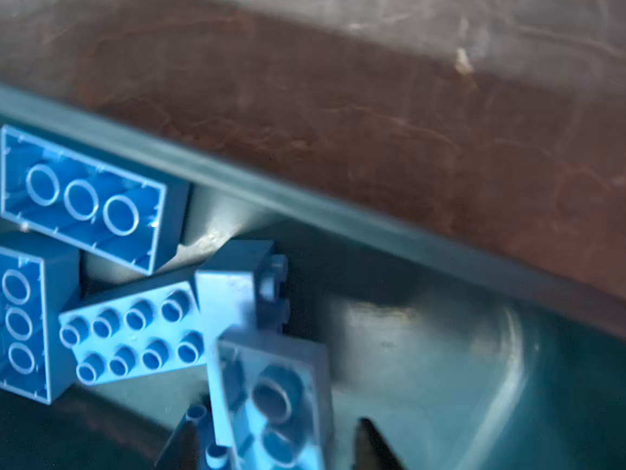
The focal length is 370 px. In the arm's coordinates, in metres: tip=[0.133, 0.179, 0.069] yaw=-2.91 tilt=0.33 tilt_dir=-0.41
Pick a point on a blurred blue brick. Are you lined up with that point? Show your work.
Blurred blue brick: at (278, 404)
Where the gripper would land: (280, 400)
Error right in the picture: about 0.000 m
Error up in the picture: about -0.002 m
Picture right, in the arm's axes = (cos(yaw), sin(yaw)) = (cos(-2.91), sin(-2.91)) = (-0.973, -0.230)
Picture up, in the arm's axes = (-sin(yaw), cos(yaw)) = (0.230, -0.973)
Move = error right * picture right + error up * picture up = 0.000 * (-0.973, -0.230) + (-0.002) * (0.230, -0.973) = (0.000, 0.002) m
Target = tip + move = (0.133, 0.179) + (0.000, 0.002) = (0.133, 0.181) m
Distance to move = sqrt(0.000^2 + 0.002^2) = 0.002 m
Lined up (within 0.02 m)? 0.002 < 0.02, so yes
